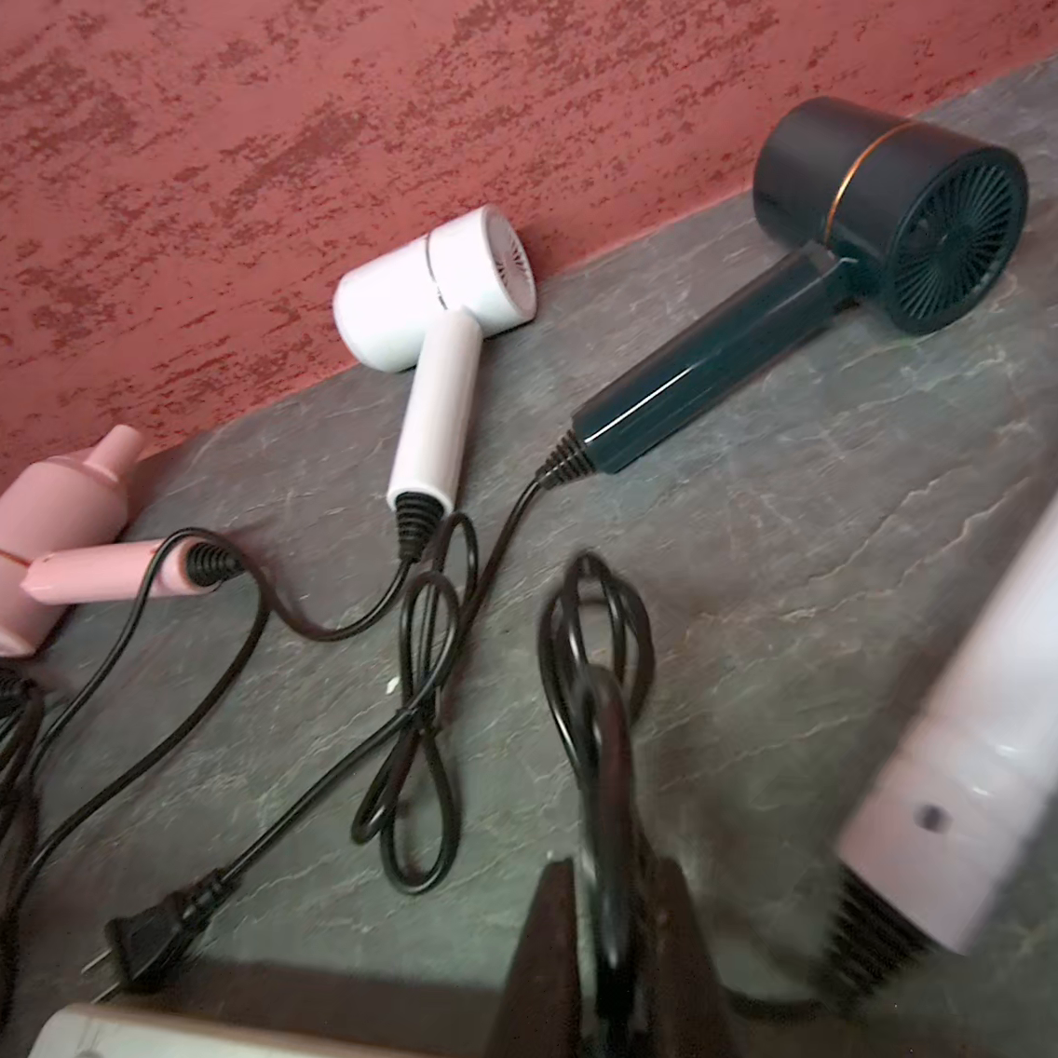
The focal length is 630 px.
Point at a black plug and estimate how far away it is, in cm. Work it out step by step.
Position in the image: (155, 937)
Opposite edges: (148, 908), (177, 969)
Size in pixels = sqrt((177 - 148)^2 + (969 - 908)^2) = 68 px
Actual size ≈ 2.4 cm
Distance from the camera = focal length * actual size / size in pixels = 630 * 2.4 / 68 = 22.2 cm
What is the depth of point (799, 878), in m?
0.18
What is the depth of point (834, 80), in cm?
38.8
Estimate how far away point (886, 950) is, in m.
0.15
